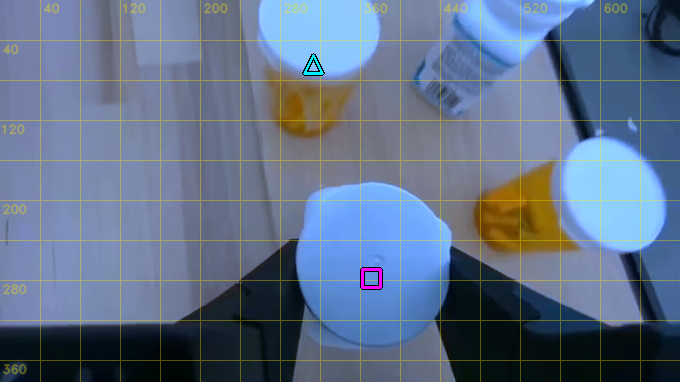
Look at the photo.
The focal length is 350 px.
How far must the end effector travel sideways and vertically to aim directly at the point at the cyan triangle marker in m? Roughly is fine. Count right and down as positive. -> [-0.02, -0.06]
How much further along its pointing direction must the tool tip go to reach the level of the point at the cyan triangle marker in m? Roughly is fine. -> 0.03
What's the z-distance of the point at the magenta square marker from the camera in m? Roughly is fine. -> 0.08
